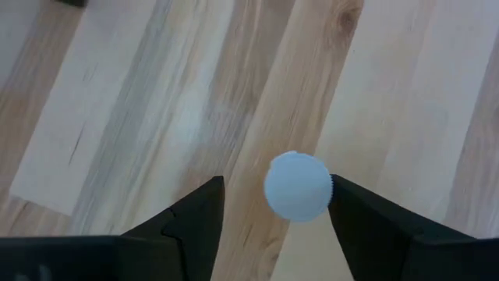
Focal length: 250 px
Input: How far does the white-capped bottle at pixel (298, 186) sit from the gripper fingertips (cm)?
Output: approx. 1.4 cm
